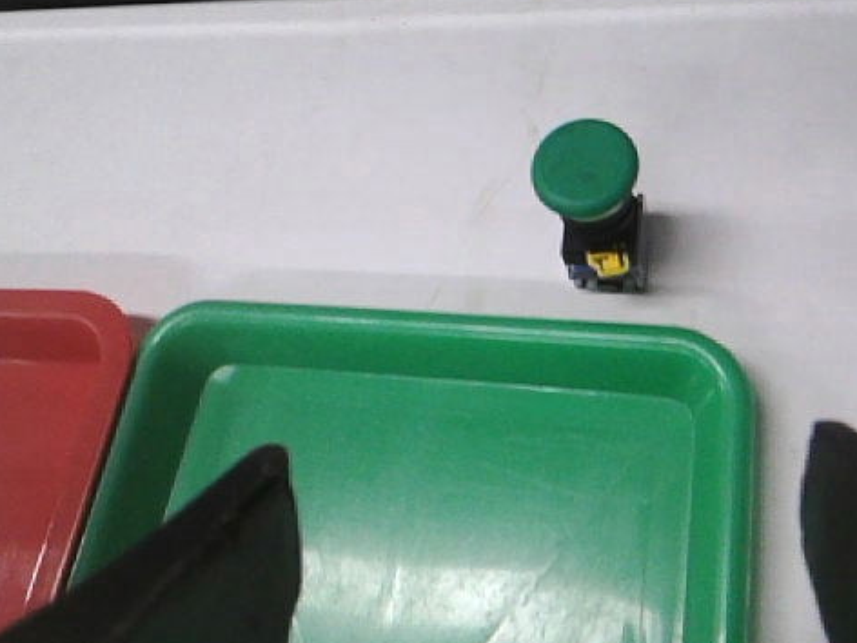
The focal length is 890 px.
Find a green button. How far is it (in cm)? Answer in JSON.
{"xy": [587, 160], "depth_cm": 31.0}
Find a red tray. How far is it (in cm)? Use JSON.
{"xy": [46, 351], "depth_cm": 40.6}
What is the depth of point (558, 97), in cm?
42.1
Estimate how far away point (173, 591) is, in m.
0.080
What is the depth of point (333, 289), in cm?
39.9
